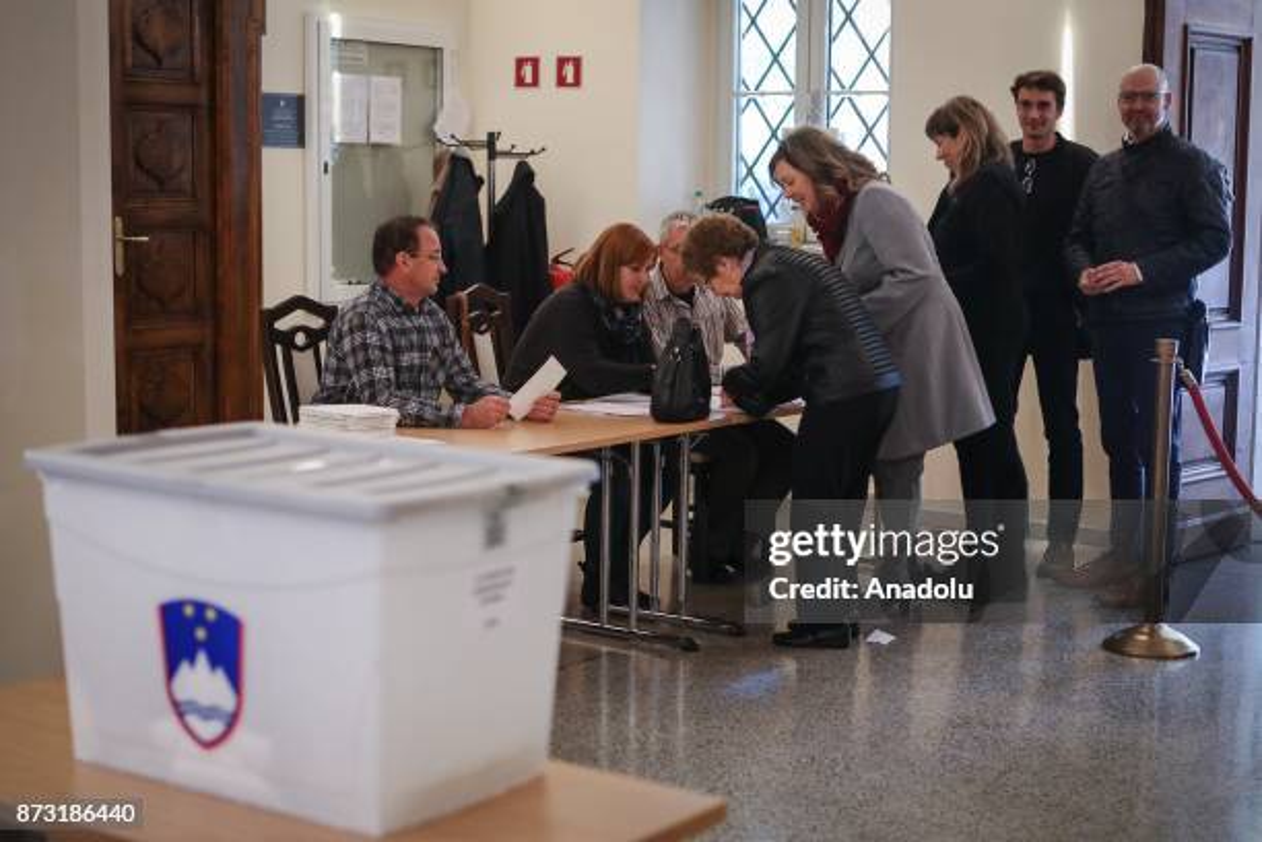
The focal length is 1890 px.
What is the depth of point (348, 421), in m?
4.367
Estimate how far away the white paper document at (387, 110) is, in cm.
776.8
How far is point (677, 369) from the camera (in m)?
5.195
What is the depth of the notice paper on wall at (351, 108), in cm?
759.8
